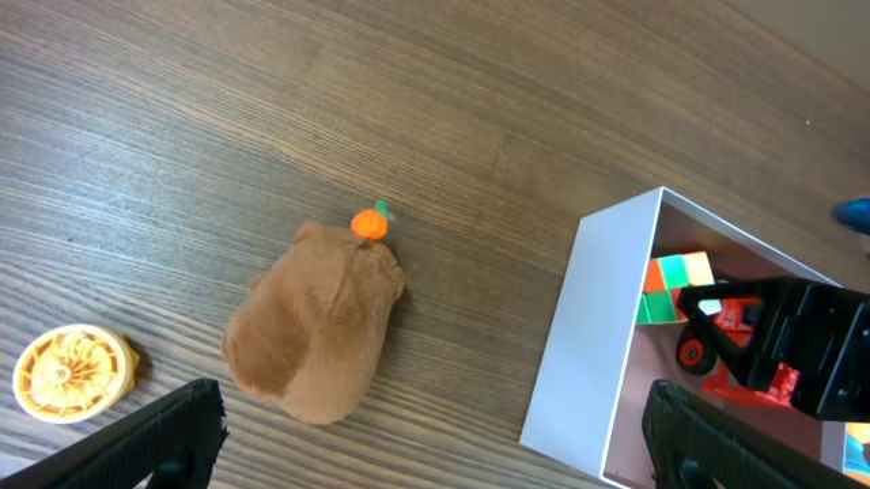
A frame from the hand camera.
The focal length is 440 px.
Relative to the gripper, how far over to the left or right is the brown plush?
left: 6.5 cm

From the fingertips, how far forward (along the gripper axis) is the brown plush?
~10.4 cm

